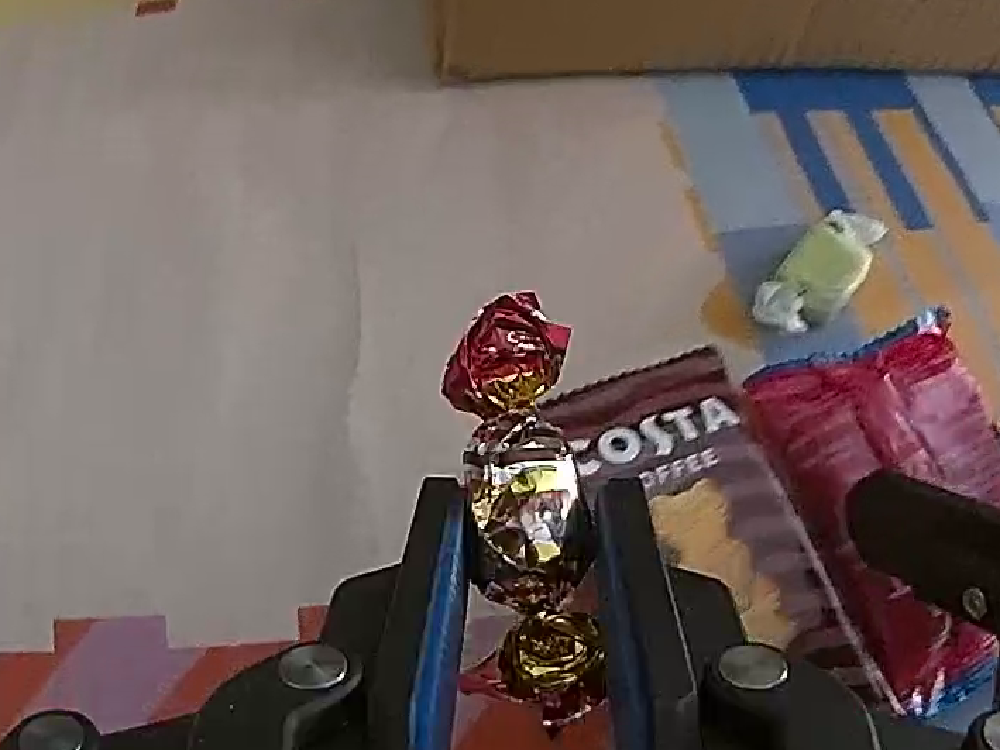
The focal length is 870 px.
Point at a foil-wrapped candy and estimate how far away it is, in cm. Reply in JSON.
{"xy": [521, 474], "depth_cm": 11.3}
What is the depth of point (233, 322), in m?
0.187
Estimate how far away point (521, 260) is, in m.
0.203
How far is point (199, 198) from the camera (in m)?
0.206
